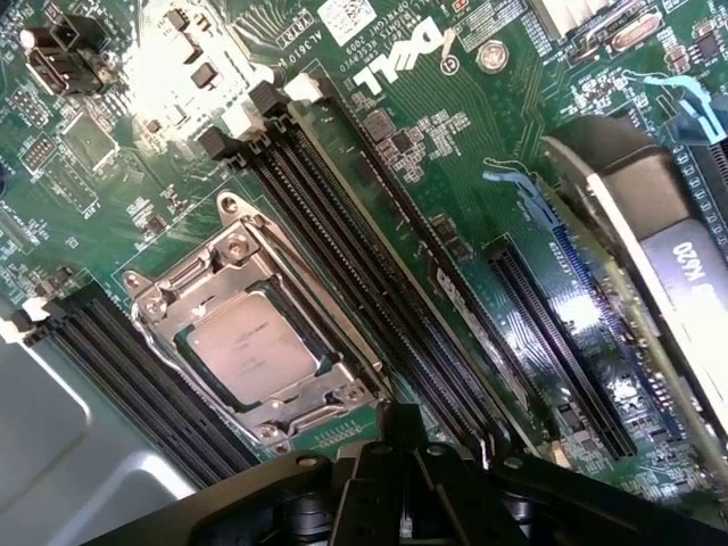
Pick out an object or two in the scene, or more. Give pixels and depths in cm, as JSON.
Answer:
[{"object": "cpu", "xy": [253, 344], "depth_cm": 16.7}, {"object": "metal socket bracket", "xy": [216, 272], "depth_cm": 16.1}]

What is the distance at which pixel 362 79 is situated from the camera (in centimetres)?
12.9

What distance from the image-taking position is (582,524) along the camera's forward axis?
0.266 ft

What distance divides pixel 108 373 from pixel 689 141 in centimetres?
22.4

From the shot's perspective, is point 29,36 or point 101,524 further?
point 101,524

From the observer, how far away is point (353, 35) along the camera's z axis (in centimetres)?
12.5

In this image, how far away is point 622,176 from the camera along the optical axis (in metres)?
0.065

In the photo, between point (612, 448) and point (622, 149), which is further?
point (612, 448)

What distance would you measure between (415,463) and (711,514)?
0.458 ft

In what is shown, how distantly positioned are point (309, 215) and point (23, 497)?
15.4cm

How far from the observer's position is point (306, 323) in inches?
6.29

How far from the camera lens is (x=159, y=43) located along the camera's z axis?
136 millimetres

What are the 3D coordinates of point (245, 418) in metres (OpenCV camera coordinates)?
(-0.050, 0.059, 0.187)

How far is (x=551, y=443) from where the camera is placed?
15.1cm

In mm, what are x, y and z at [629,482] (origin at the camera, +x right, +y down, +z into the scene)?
(103, 79, 171)

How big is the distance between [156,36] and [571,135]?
0.407ft

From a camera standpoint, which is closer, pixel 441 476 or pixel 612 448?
pixel 441 476

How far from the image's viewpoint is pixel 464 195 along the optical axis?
13.7 centimetres
